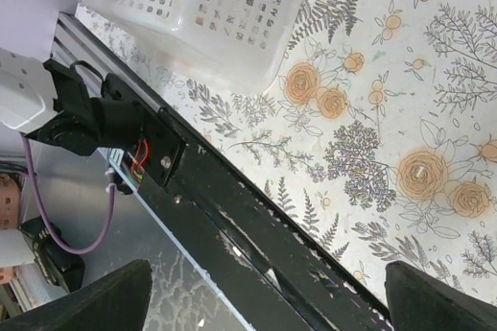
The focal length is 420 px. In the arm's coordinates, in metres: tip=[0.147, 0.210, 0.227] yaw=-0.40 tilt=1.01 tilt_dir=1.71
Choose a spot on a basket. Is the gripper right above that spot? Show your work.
Basket: pixel (216, 23)
Spot straight below the gripper: (453, 225)
Offset right in the image ≈ -0.182 m
Offset up in the image ≈ 0.177 m
Image right, in the arm's axes = (cos(yaw), sin(yaw)) = (cos(-0.40), sin(-0.40)) = (0.921, -0.389)
Image up, in the arm's axes = (-sin(yaw), cos(yaw)) = (0.389, 0.921)
Move = offset right × image right + offset up × image up = -0.182 × (0.921, -0.389) + 0.177 × (0.389, 0.921) = (-0.099, 0.234) m
New position = tip + move = (0.147, 0.210) + (-0.099, 0.234) = (0.048, 0.444) m
Length of the move = √((-0.099)² + 0.234²) = 0.254 m
Lined up (within 0.02 m)? 0.254 ≥ 0.02, so no
